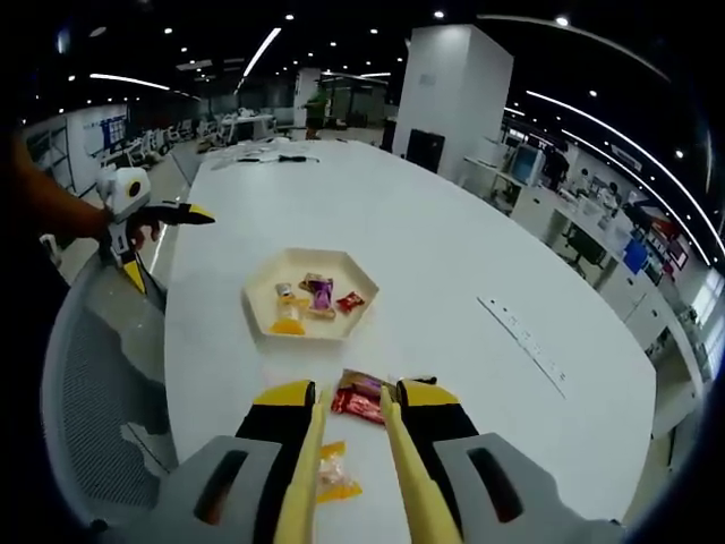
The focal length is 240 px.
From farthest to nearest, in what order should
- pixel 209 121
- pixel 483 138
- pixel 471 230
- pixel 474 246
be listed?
pixel 209 121 → pixel 483 138 → pixel 471 230 → pixel 474 246

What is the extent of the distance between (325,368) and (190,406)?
0.653 ft

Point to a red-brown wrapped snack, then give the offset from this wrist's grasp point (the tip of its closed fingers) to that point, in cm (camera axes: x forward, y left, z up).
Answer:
(360, 398), offset (13.8, 0.8, -9.1)

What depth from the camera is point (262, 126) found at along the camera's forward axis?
4.310 metres

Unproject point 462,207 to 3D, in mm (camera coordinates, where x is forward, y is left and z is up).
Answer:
(847, -410, 274)

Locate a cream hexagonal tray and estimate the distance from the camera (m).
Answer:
(262,326), 0.309 m

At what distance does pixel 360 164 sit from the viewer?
1100 mm

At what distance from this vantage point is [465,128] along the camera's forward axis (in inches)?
86.95

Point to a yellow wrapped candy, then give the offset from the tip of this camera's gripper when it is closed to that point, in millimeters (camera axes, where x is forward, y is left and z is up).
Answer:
[334,473], offset (58, 35, -147)

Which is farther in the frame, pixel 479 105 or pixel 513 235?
pixel 479 105

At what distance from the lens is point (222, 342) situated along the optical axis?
0.307 meters

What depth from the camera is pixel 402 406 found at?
0.276ft

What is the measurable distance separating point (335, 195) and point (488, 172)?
9.324ft

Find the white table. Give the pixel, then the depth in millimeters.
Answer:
(453, 261), 546 millimeters

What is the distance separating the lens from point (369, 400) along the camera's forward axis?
0.264 m

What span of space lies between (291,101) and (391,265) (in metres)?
6.650

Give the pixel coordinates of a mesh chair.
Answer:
(97, 385)

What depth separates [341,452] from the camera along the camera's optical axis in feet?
0.696

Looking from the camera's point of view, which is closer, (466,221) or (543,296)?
(543,296)

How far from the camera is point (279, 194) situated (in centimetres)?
71.7

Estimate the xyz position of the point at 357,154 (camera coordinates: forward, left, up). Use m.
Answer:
(1.288, 0.005, 0.731)

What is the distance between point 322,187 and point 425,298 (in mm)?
567
